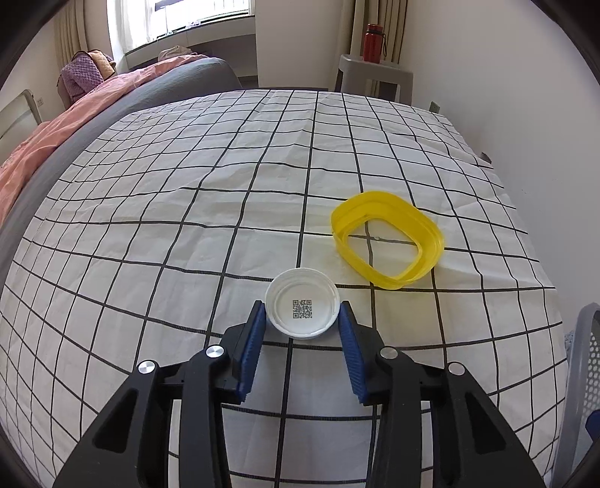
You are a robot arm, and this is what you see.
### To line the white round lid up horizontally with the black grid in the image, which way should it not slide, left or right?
right

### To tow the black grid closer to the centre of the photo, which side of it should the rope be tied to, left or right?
right

